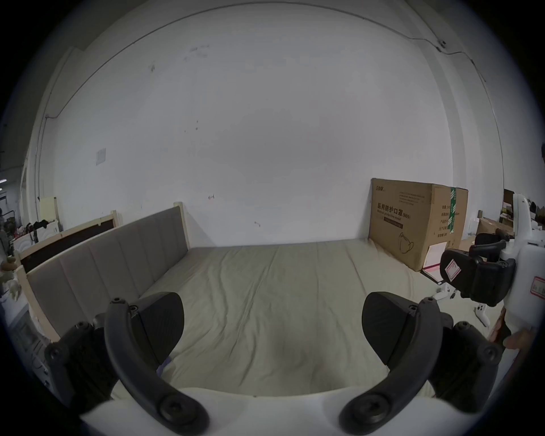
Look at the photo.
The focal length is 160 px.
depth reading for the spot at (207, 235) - 119.8 cm
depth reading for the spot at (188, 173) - 108.0 cm
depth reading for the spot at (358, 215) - 118.3 cm
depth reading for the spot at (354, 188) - 113.2 cm
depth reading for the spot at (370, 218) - 118.0 cm
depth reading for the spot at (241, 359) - 34.8 cm
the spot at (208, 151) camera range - 104.8 cm
